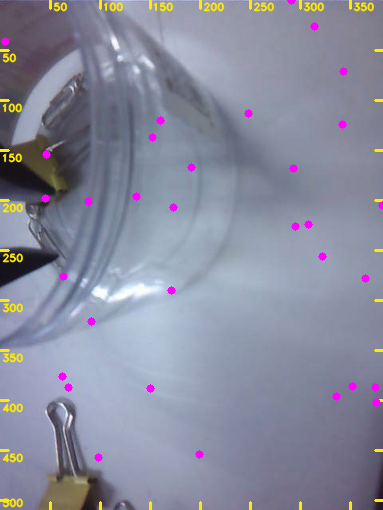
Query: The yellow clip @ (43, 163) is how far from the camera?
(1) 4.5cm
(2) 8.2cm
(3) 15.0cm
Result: (3) 15.0cm
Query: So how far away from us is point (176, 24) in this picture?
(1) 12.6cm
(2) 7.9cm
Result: (1) 12.6cm
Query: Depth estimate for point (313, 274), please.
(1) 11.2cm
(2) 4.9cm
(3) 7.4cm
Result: (1) 11.2cm
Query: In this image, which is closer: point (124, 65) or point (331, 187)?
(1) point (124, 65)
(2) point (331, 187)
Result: (2) point (331, 187)
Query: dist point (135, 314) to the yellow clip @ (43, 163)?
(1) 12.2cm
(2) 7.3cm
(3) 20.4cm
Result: (2) 7.3cm
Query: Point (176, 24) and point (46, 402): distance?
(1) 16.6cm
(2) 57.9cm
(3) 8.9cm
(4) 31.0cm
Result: (1) 16.6cm
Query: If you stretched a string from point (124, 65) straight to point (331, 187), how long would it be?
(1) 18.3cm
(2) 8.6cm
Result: (2) 8.6cm
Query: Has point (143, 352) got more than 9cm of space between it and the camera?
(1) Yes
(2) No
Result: (1) Yes
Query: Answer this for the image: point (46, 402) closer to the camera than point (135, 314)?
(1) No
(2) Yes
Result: (1) No
